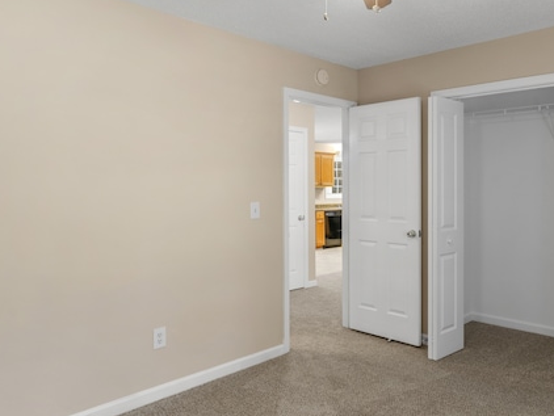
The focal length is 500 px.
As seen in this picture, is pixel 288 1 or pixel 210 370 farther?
pixel 210 370

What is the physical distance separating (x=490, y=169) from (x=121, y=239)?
3.43 metres

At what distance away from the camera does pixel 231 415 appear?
2.91 metres

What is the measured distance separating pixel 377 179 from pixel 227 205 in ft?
4.54

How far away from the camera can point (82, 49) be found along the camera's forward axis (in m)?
2.83

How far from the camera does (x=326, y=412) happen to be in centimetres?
289

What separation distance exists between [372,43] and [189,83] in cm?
140

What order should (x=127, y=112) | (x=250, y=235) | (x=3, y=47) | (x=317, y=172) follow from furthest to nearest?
1. (x=317, y=172)
2. (x=250, y=235)
3. (x=127, y=112)
4. (x=3, y=47)

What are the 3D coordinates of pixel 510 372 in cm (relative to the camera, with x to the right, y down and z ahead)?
(165, 116, 342)

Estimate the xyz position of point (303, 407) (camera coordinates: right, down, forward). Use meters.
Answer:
(0.16, 1.18, 2.97)

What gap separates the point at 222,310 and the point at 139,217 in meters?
0.91

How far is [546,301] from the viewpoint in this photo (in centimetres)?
431

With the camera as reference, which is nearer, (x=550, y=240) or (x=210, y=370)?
(x=210, y=370)

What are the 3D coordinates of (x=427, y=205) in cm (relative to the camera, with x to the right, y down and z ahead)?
(120, -2, 392)

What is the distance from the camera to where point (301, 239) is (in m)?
6.39

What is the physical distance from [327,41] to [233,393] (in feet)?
8.25

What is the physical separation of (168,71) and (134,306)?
1.45m

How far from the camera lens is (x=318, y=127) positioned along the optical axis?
8.24 m

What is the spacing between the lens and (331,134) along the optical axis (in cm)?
912

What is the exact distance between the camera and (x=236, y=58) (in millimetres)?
3556

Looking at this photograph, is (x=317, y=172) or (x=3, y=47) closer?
(x=3, y=47)

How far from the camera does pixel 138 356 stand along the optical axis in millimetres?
3099

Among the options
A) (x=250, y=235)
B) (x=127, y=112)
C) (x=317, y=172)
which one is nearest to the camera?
(x=127, y=112)
